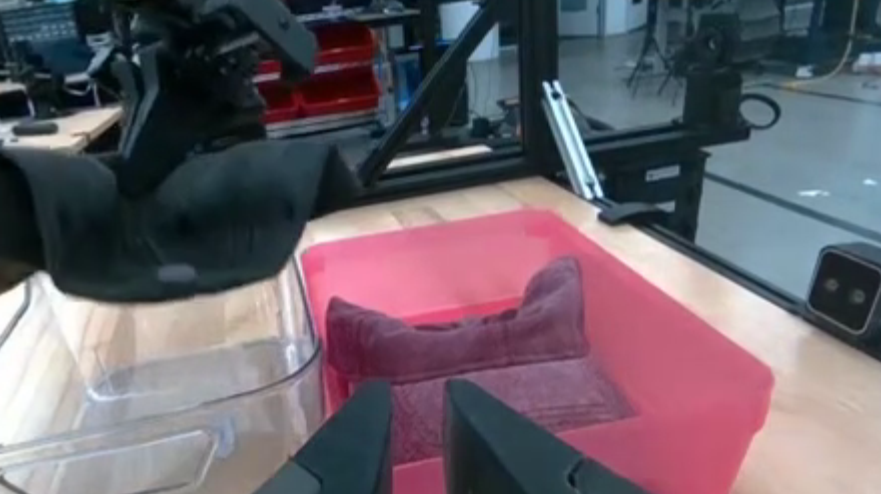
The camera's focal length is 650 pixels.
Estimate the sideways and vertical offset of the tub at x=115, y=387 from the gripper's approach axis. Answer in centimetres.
left: 18.8 cm / down: 16.4 cm
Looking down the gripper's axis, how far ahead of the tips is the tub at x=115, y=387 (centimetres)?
about 32.1 cm
